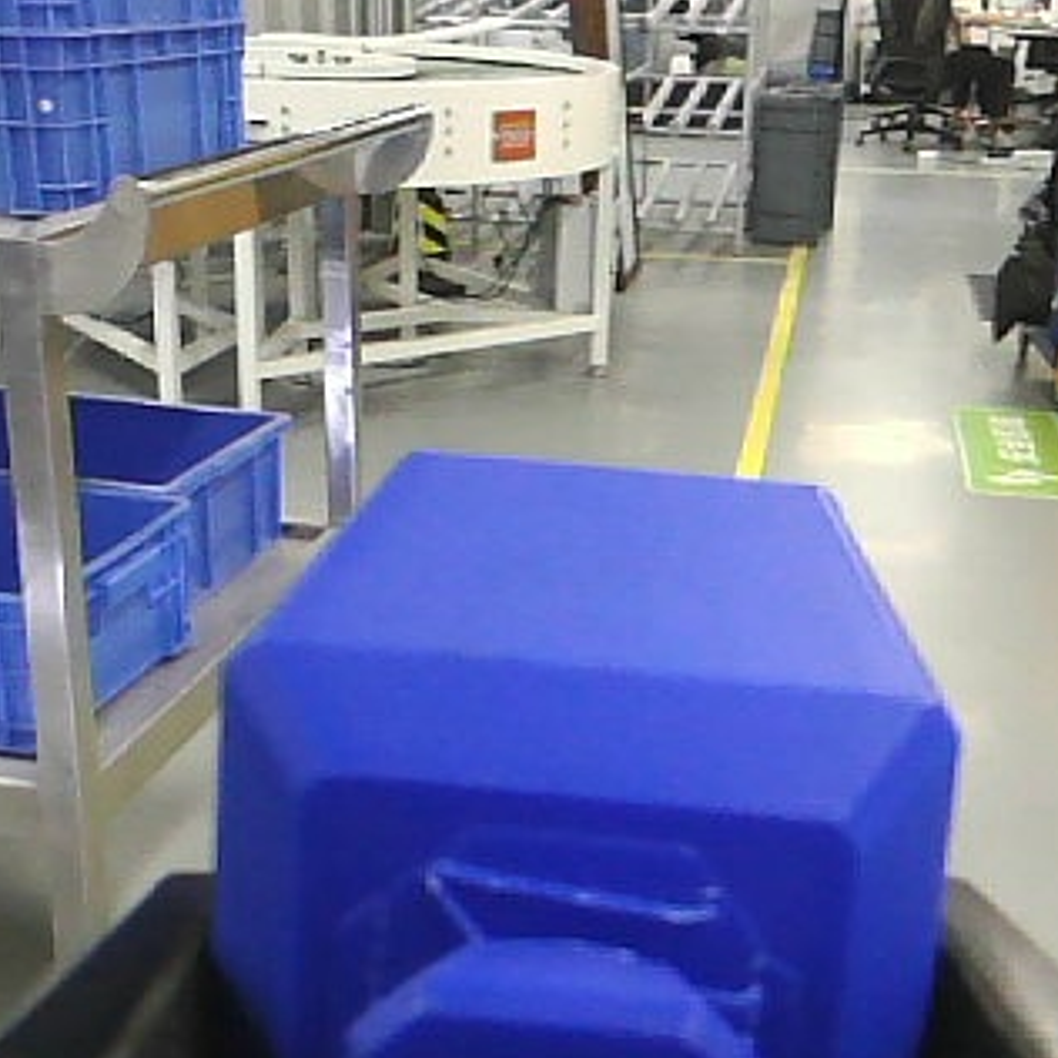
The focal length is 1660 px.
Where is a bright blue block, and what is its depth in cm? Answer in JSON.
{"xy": [590, 744], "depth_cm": 10.3}
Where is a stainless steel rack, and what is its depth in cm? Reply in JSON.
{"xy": [41, 269], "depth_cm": 132.4}
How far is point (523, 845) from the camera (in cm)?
10.1
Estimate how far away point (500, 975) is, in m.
0.095
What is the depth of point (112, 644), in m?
1.651
